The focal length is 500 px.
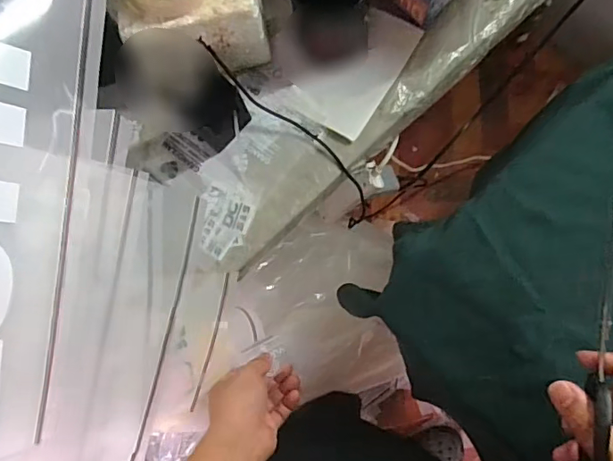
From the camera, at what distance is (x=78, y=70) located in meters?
0.393

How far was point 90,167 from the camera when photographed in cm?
40.3

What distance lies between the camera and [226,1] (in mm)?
499

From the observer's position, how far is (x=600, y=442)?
1.001 ft

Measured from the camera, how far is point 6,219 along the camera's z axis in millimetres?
355

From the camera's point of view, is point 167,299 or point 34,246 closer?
point 34,246

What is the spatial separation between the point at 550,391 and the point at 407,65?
388 millimetres

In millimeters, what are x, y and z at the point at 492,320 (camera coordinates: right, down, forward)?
(152, 75, 415)

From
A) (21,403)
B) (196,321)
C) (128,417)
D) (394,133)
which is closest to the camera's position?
(21,403)

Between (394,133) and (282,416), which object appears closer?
(282,416)

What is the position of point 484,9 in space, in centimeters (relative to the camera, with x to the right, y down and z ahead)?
(20.0, -24.8, 59.1)

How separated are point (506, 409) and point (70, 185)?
395 mm

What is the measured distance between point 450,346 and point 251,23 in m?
0.372

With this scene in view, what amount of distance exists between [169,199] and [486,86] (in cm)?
113.3

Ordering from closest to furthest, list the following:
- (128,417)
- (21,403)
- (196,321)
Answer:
(21,403)
(128,417)
(196,321)

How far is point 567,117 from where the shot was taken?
42.9cm

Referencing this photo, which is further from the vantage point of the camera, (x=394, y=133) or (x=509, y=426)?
(x=394, y=133)

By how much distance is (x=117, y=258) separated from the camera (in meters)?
0.429

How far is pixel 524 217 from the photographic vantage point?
41.9 centimetres

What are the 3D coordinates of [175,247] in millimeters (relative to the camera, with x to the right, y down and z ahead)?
(-127, 17, 478)

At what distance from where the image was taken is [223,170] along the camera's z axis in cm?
58.4

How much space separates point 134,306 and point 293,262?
0.287 m

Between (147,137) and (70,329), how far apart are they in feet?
0.921
